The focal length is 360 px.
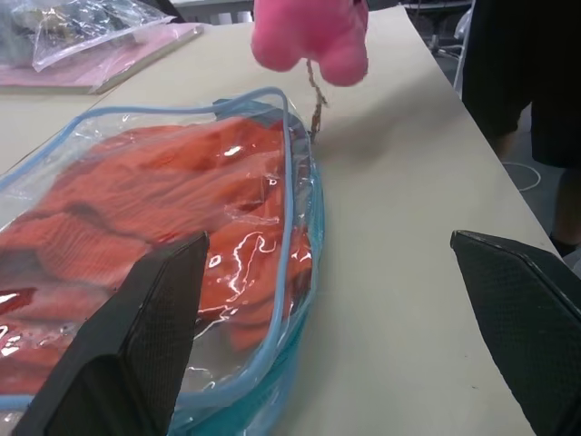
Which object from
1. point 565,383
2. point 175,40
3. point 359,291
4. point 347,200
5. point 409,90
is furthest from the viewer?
point 175,40

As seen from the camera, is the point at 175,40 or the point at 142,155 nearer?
the point at 142,155

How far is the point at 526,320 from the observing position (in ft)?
0.228

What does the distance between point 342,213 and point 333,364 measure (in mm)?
97

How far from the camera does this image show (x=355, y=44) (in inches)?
8.07

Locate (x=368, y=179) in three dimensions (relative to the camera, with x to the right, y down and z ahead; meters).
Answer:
(0.053, -0.027, 0.243)

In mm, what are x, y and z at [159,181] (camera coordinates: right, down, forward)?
(-74, -22, 203)

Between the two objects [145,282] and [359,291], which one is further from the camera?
[359,291]

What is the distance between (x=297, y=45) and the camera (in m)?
0.203

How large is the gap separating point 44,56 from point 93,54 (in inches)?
2.43

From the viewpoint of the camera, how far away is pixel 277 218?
0.168 m

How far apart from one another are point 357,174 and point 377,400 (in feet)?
0.501

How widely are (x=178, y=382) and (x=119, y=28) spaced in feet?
1.969

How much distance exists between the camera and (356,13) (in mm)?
204

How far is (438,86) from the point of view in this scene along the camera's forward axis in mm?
353

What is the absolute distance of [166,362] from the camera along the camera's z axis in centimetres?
6.9

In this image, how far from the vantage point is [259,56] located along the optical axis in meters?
0.206

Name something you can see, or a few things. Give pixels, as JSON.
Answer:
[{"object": "short cord", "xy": [317, 115]}]
